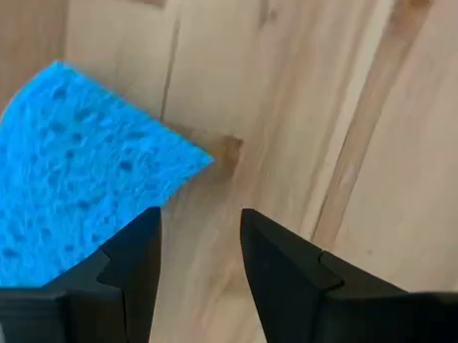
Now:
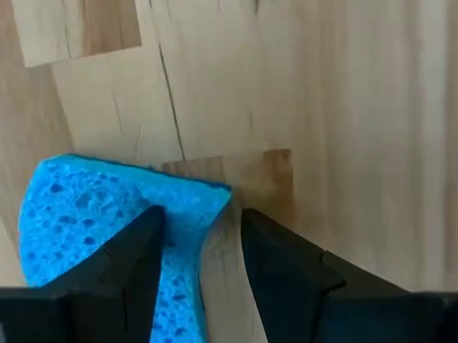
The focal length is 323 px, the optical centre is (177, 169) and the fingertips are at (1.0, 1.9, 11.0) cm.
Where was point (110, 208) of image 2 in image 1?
[104, 130]
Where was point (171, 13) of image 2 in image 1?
out of view
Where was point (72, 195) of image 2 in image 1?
[74, 106]
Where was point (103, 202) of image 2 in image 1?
[101, 122]
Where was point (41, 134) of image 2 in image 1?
[32, 44]
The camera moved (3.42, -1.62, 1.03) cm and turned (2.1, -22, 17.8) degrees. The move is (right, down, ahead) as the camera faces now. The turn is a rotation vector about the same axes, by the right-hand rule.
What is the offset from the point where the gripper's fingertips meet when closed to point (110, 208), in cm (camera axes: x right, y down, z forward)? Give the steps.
Match in image 1: (104, 130)
Lens distortion: small
Without the rotation = (104, 130) rotated by (-2.1, 22, -17.8) degrees = (221, 147)
Parallax in x = 221 − 110 = 111 px
Pixels from centre = 221 − 177 = 44 px
Depth = (focal length × move right − pixels from centre × move ahead) ÷ parallax = (323 × 3.42 − 44 × 1.03) ÷ 111 = (1104.66 − 45.32) ÷ 111 = 1059.34 ÷ 111 = 9.5 cm
Right of the camera = (x − centre x) × depth ÷ focal length = (110 − 177) × 9.5 ÷ 323 = -2.0 cm
Down from the camera = (y − centre y) × depth ÷ focal length = (208 − 169) × 9.5 ÷ 323 = 1.1 cm
Offset = (right, down, depth) − fingertips = (-2.0, 1.1, 9.5) − (1.0, 1.9, 11.0) = (-3.0, -0.8, -1.5) cm
Would closing now pinch that exact spot? maybe
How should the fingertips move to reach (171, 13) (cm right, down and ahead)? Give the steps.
Match in image 1: out of view, so can't triangulate
Depth ≈ 10.3 cm
Right of the camera = (x − centre x) × depth ÷ focal length = (171 − 177) × 10.3 ÷ 323 = -0.2 cm
Down from the camera = (y − centre y) × depth ÷ focal length = (13 − 169) × 10.3 ÷ 323 = -5.0 cm
Offset = (right, down, depth) − fingertips = (-0.2, -5.0, 10.3) − (1.0, 1.9, 11.0) = (-1.2, -6.9, -0.7) cm
Would closing now pinch that exact spot? no
